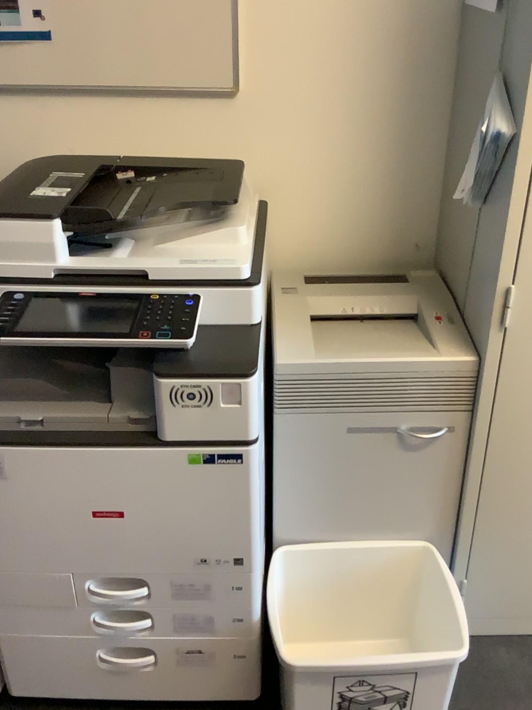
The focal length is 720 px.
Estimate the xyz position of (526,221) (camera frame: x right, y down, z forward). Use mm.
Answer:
(499, -256, 1361)

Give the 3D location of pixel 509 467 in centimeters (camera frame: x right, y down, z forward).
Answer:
(55, 25, 164)

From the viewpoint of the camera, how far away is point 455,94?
66.4 inches

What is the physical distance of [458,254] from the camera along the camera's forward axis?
1.73 meters

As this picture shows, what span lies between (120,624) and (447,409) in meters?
0.85

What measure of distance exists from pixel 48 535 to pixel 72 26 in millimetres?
1112

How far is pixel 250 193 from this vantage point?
181cm

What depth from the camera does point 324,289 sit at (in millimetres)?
1768

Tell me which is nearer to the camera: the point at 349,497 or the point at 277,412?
the point at 277,412

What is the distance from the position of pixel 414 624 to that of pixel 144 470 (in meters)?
0.90

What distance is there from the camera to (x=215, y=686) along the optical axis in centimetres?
169

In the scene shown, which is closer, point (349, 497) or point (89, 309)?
point (89, 309)

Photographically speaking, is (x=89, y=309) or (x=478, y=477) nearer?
(x=89, y=309)

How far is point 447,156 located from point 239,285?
70 centimetres

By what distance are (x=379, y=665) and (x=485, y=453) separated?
50cm

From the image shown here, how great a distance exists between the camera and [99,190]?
4.95 ft

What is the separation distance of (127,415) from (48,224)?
0.39m

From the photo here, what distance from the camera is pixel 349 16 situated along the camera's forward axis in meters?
1.62

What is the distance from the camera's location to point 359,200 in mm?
1843

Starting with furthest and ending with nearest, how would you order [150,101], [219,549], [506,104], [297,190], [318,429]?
[297,190]
[150,101]
[318,429]
[219,549]
[506,104]

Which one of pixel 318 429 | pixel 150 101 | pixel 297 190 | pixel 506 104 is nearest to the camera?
pixel 506 104

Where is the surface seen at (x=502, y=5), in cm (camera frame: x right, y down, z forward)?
(43, -64, 128)

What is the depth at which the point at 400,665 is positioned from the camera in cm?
154
